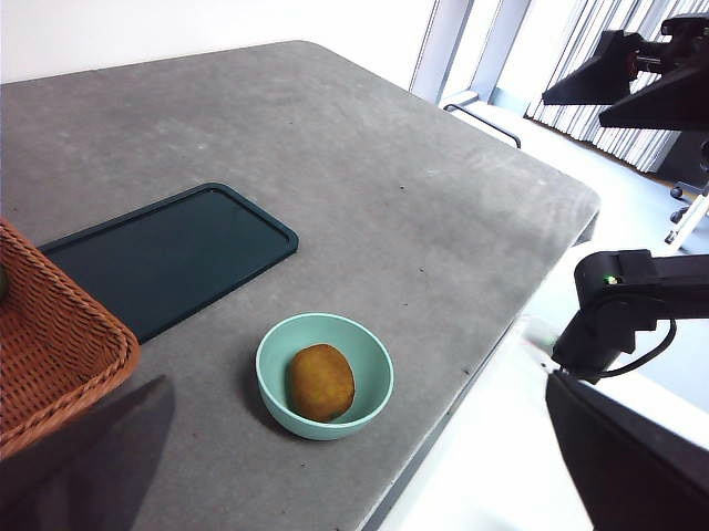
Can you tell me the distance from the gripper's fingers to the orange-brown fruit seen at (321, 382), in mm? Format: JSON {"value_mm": 322}
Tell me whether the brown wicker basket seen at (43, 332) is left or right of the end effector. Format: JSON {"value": "left"}
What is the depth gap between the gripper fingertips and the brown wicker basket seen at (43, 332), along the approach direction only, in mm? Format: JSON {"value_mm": 274}
